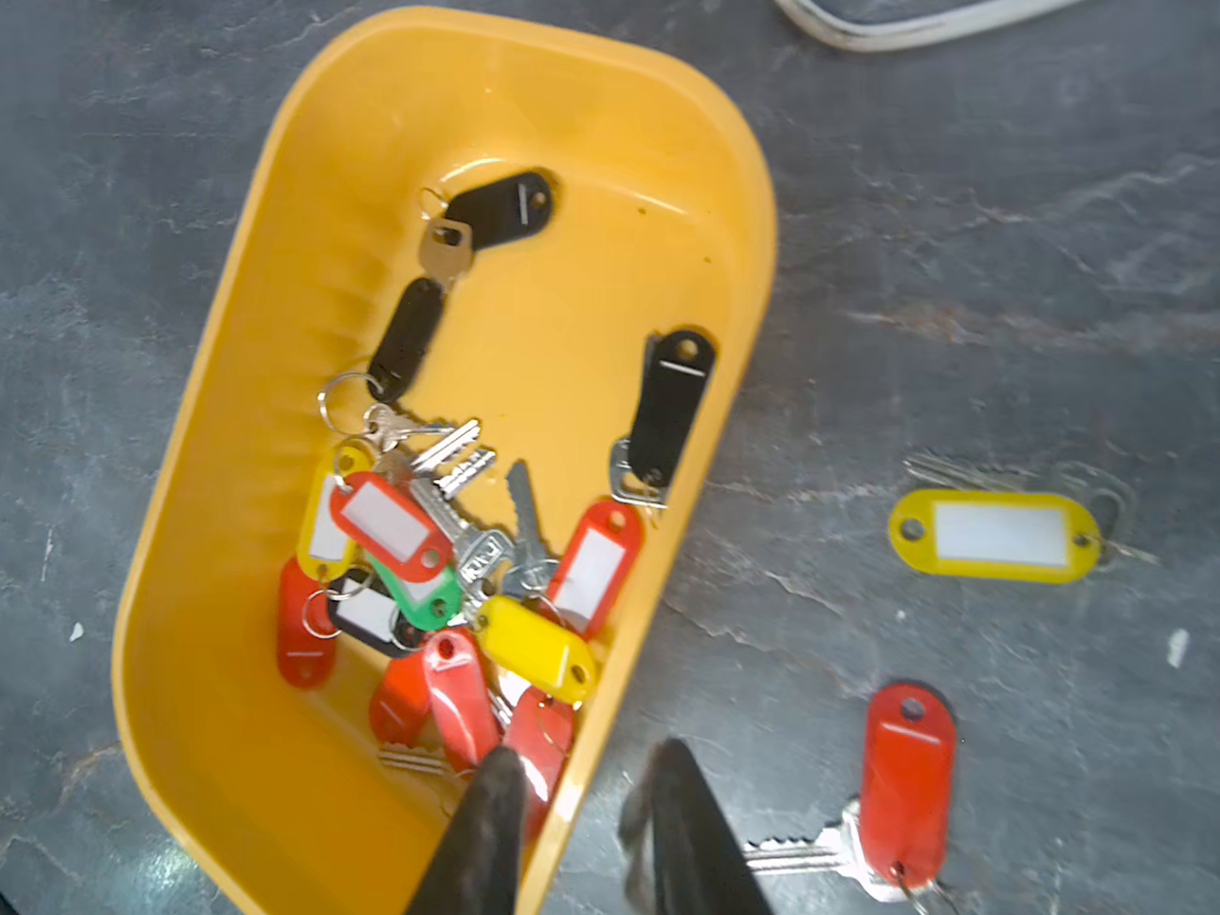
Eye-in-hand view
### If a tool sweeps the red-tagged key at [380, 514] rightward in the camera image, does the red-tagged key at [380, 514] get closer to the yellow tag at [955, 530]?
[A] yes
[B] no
[A] yes

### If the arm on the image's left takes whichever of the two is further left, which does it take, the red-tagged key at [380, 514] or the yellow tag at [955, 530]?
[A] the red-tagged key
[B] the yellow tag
[A] the red-tagged key

